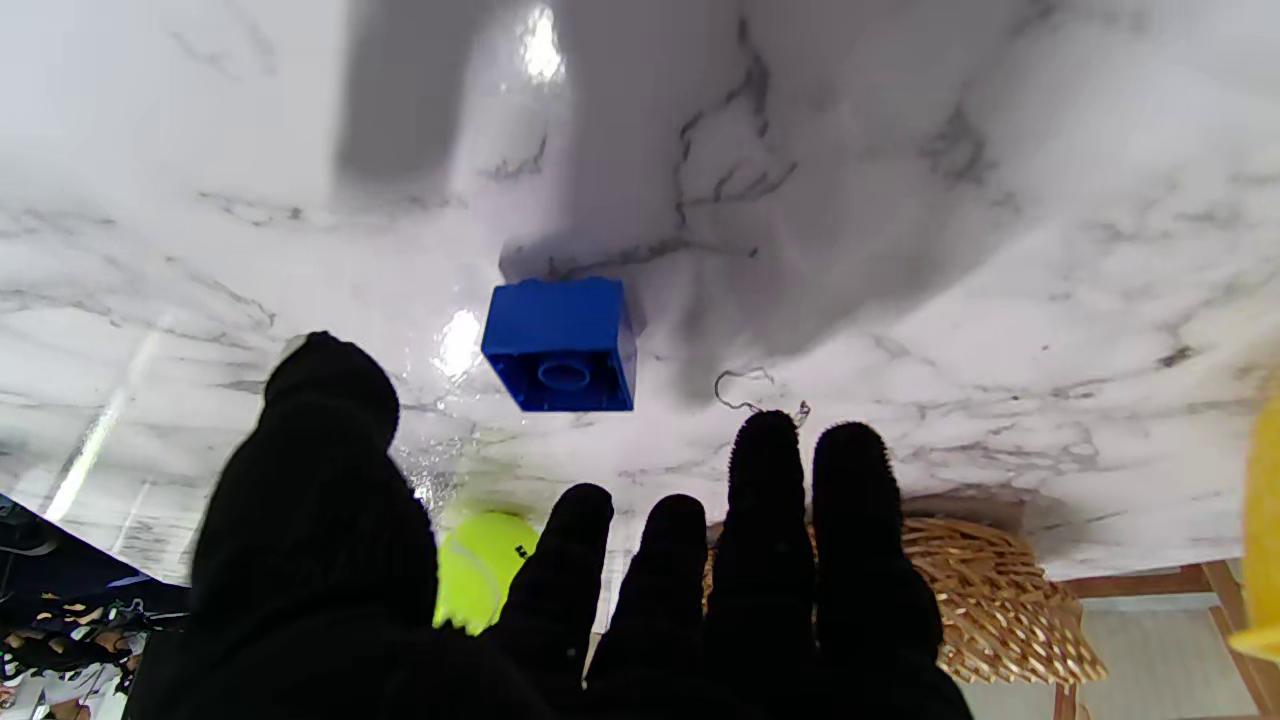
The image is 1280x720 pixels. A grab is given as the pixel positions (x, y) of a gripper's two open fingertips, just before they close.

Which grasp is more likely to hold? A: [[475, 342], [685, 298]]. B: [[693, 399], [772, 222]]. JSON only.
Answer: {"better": "A", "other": "misses"}

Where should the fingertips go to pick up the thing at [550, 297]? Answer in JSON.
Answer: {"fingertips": [[473, 327], [677, 316]]}

